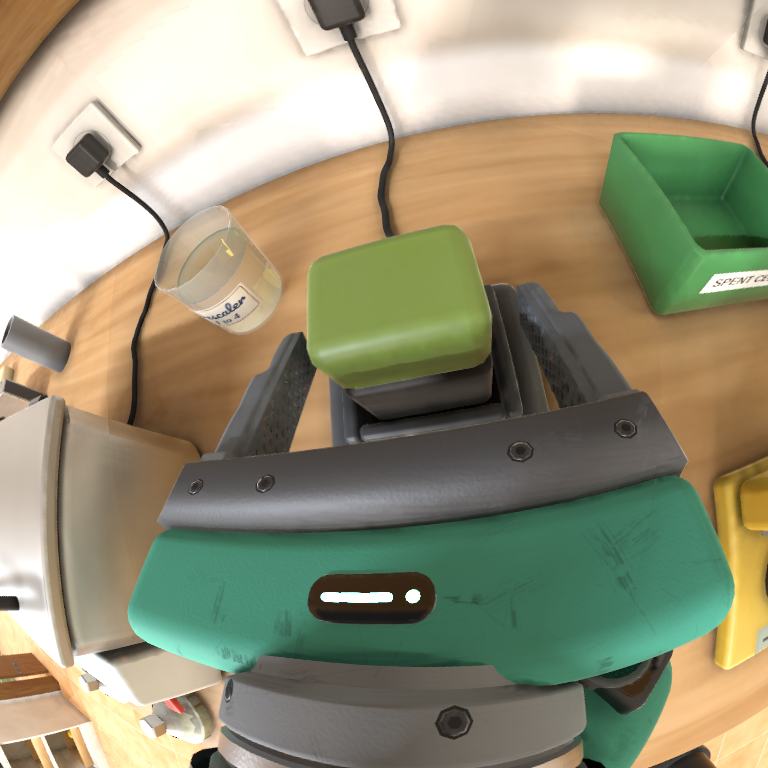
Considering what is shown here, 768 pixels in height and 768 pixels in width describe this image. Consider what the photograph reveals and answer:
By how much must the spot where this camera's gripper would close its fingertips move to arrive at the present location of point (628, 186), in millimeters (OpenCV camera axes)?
(146, -103, 14)

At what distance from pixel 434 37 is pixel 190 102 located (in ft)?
0.754

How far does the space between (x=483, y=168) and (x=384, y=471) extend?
0.294 metres

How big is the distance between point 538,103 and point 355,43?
0.195 meters

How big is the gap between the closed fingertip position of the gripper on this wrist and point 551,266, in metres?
0.134

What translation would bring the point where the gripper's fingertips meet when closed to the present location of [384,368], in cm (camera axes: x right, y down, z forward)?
(-1.1, 2.0, -3.7)

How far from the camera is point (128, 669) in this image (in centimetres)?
11.7

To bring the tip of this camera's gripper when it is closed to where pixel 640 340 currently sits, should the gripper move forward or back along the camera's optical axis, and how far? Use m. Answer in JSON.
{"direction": "forward", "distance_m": 0.032}

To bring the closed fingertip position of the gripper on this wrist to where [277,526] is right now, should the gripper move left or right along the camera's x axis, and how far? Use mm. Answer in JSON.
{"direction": "left", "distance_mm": 31}

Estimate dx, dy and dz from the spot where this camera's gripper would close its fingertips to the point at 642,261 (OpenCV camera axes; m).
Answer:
(0.159, -0.056, 0.028)

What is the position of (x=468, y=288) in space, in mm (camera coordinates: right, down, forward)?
(25, -28, 99)

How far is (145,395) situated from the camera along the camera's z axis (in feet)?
0.940

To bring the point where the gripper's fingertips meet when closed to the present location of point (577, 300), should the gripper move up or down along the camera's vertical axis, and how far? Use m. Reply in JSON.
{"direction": "up", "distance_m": 0.030}

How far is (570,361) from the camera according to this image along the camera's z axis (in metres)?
0.090

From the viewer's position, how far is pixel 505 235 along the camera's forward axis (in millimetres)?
231

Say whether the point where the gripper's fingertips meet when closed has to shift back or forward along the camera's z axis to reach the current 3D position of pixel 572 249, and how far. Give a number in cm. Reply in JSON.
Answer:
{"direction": "forward", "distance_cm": 6.3}

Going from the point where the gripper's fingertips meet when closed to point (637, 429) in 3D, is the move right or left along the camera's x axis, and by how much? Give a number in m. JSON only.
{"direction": "right", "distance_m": 0.034}

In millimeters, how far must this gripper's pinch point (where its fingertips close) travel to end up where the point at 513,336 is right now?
63

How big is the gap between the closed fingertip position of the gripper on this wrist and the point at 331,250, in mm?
156

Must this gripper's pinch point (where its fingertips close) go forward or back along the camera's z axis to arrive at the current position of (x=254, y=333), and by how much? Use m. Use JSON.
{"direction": "forward", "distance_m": 0.115}
